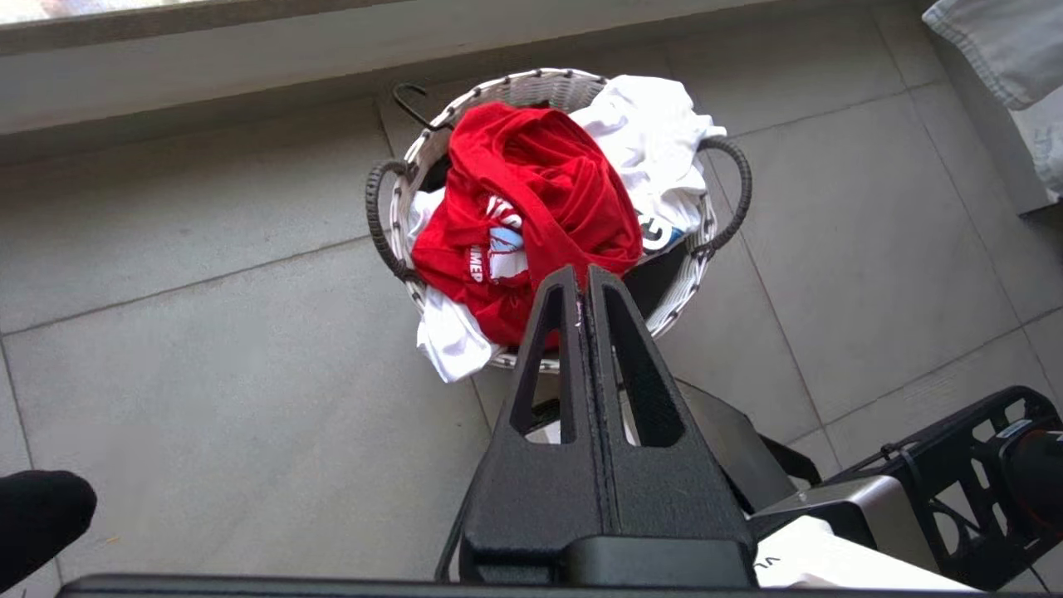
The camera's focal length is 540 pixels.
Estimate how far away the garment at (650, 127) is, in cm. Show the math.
Real span ≈ 20.1 cm
Opposite edges: (622, 75), (701, 220)
Span in pixels = sqrt((701 - 622)^2 + (220 - 75)^2) = 165 px
Depth = focal length * real span / span in pixels = 540 * 20.1 / 165 = 65.8 cm
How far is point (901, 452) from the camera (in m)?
0.516
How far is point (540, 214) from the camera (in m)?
0.503
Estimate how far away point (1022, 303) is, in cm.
126.2
